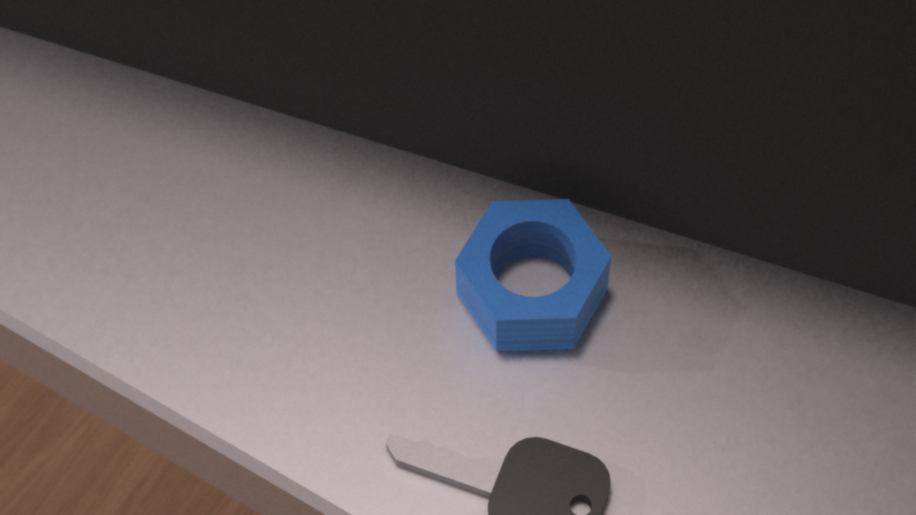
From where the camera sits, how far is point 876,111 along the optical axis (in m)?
0.272

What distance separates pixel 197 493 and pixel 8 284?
98.4cm

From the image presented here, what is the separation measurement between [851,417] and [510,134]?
8.4 centimetres

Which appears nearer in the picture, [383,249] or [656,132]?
[656,132]

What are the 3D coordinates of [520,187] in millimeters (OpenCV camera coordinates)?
(13, -14, 335)

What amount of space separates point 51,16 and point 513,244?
0.110m

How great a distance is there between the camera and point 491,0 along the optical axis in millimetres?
285

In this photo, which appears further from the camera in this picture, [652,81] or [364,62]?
[364,62]

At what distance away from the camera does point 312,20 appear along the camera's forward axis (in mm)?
311

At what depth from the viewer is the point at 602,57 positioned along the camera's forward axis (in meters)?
0.287

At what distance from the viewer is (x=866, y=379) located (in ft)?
1.025

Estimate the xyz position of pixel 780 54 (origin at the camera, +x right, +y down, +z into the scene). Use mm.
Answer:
(53, -33, 269)

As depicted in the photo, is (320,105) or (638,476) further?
(320,105)

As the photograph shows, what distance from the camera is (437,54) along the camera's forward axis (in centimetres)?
30.5

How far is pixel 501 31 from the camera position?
0.957 ft

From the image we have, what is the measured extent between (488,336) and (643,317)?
3.1cm

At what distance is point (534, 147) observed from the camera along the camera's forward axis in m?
0.321
